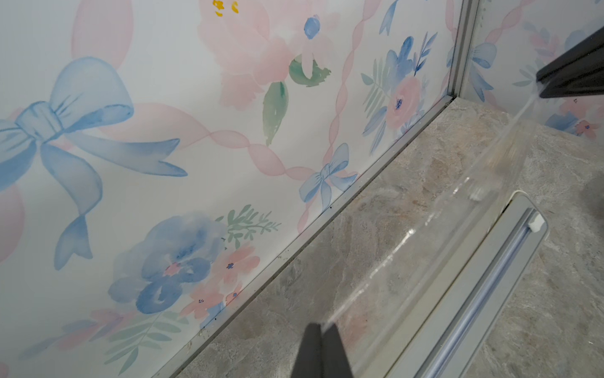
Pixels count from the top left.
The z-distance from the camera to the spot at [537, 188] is 52.9 centimeters.
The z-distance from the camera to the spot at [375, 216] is 56.6 centimeters.
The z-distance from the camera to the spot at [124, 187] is 32.8 centimeters.
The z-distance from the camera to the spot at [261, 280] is 53.7 centimeters.
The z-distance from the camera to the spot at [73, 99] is 26.5 centimeters.
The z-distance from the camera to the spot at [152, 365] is 47.6 centimeters.
